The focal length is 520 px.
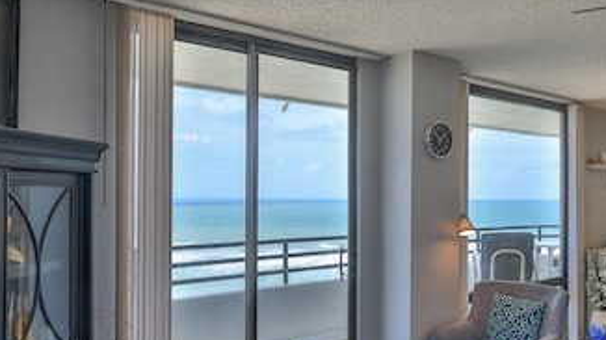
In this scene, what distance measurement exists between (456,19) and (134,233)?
2135 mm

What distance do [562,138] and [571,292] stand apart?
168cm

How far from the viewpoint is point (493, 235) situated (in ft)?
15.4

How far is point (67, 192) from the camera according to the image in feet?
7.70

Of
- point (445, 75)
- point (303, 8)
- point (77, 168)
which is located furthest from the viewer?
point (445, 75)

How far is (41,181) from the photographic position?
7.16ft

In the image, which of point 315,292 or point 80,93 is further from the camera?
point 315,292

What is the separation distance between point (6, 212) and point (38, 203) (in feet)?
0.76

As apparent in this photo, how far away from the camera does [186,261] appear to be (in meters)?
3.32

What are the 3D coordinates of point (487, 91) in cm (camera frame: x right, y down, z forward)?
(169, -72, 450)

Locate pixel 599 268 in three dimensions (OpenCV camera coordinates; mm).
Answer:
(3157, 1049, 4971)

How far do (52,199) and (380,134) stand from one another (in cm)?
225

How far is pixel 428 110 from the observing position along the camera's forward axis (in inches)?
145

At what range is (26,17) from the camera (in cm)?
287

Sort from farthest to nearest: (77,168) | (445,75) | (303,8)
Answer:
(445,75)
(303,8)
(77,168)

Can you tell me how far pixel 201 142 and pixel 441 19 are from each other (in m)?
1.62

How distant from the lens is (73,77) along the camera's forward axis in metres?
2.97

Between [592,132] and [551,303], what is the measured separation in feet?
9.54

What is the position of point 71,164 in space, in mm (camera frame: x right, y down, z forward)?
(-892, -16, 2298)

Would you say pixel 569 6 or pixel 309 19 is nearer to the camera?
pixel 569 6

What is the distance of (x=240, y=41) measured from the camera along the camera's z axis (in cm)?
346

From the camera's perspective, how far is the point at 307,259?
3749 mm

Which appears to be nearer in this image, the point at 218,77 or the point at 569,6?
the point at 569,6
